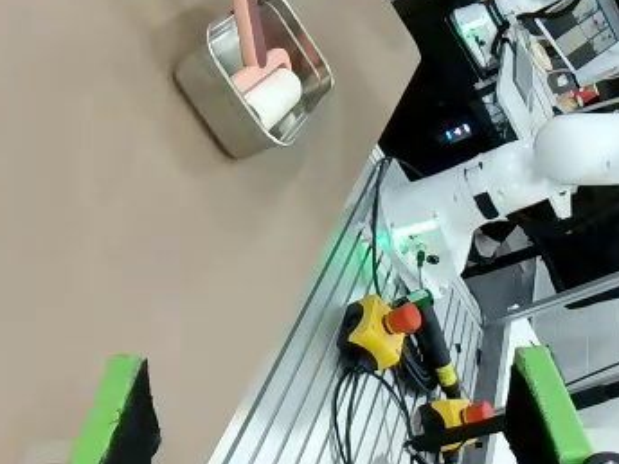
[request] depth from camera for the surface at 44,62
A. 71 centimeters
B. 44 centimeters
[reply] B
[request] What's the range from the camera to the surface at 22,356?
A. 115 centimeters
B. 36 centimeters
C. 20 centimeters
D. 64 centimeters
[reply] B
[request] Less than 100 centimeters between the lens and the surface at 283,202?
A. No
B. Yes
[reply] B
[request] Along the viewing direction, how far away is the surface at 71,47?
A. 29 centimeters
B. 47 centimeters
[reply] B
